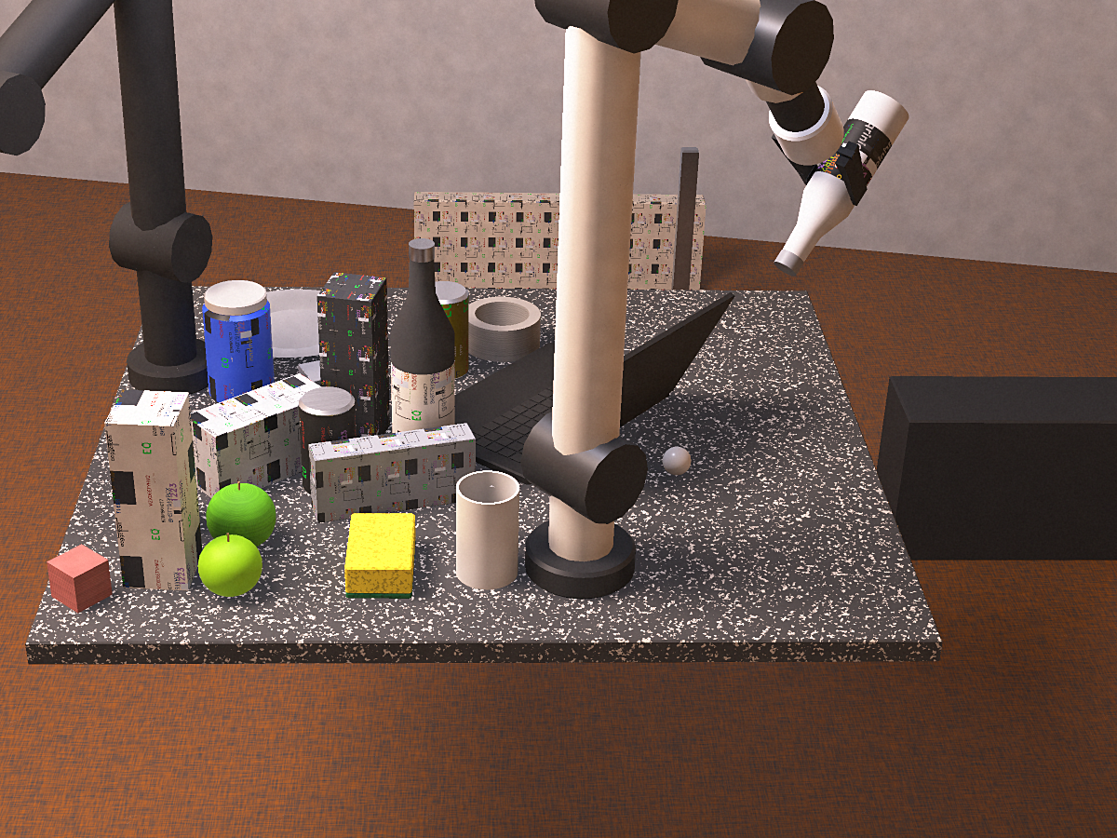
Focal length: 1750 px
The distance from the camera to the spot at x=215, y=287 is 225 cm.
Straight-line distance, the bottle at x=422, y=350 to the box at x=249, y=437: 23 cm.
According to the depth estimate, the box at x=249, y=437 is 206 cm from the camera.
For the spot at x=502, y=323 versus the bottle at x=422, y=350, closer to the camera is the bottle at x=422, y=350.
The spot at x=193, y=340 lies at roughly 231 cm from the camera.
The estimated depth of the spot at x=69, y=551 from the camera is 190 cm.
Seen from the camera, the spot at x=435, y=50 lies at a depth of 466 cm.
